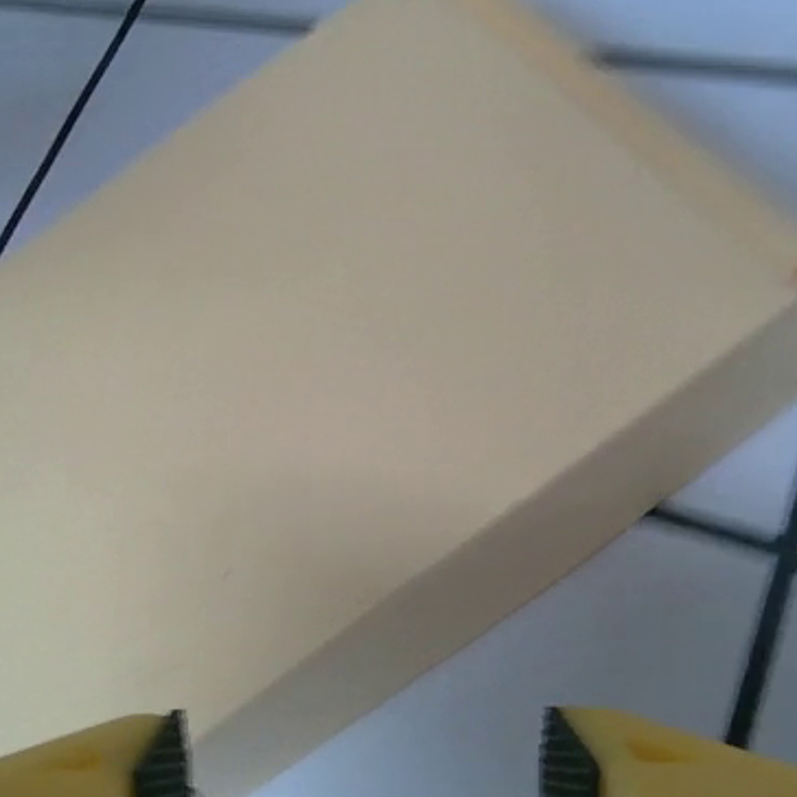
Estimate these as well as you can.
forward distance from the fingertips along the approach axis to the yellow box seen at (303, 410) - 0.058 m
